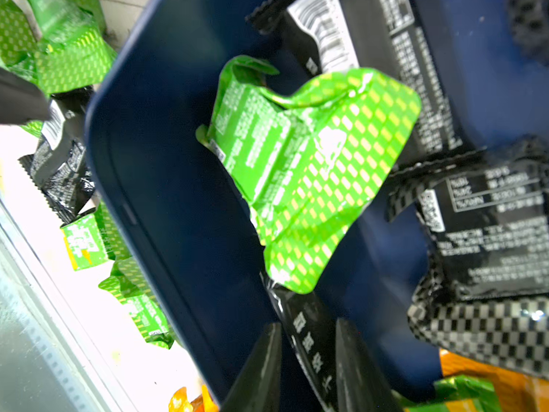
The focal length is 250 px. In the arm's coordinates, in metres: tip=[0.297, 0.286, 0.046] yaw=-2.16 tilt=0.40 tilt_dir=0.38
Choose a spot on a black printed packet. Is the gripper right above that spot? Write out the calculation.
Black printed packet: at (315, 357)
Where the gripper would land: (306, 336)
Offset right in the picture ≈ 0.005 m
Offset up in the picture ≈ -0.004 m
Picture right, in the arm's axes = (cos(yaw), sin(yaw)) = (cos(-2.16), sin(-2.16)) = (-0.556, -0.831)
Picture up, in the arm's axes = (-sin(yaw), cos(yaw)) = (0.831, -0.556)
Move = offset right × picture right + offset up × picture up = 0.005 × (-0.556, -0.831) + (-0.004) × (0.831, -0.556) = (-0.006, -0.002) m
New position = tip + move = (0.297, 0.286) + (-0.006, -0.002) = (0.291, 0.284) m
Length of the move = √((-0.006)² + (-0.002)²) = 0.006 m
Lined up (within 0.02 m)? 0.006 < 0.02, so yes
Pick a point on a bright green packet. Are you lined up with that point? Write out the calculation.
Bright green packet: at (310, 169)
Where the gripper would land: (306, 336)
Offset right in the picture ≈ 0.002 m
Offset up in the picture ≈ 0.060 m
Picture right, in the arm's axes = (cos(yaw), sin(yaw)) = (cos(-2.16), sin(-2.16)) = (-0.556, -0.831)
Picture up, in the arm's axes = (-sin(yaw), cos(yaw)) = (0.831, -0.556)
Move = offset right × picture right + offset up × picture up = 0.002 × (-0.556, -0.831) + 0.060 × (0.831, -0.556) = (0.049, -0.035) m
New position = tip + move = (0.297, 0.286) + (0.049, -0.035) = (0.346, 0.251) m
Length of the move = √(0.049² + (-0.035)²) = 0.060 m
Lined up (within 0.02 m)? 0.060 ≥ 0.02, so no
